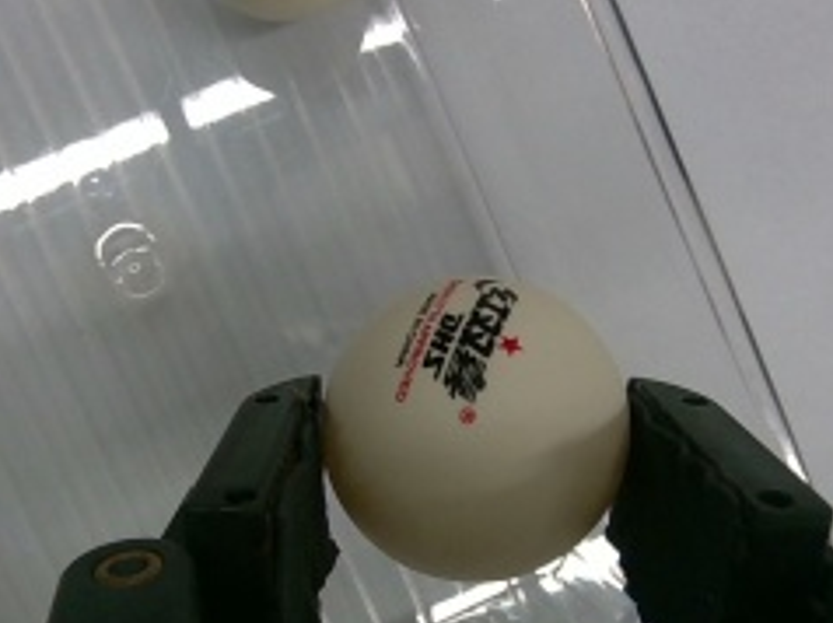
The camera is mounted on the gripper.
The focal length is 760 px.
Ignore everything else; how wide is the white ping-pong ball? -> Around 3.8 cm, I'd say.
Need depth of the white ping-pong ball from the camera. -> It's about 8.7 cm away.
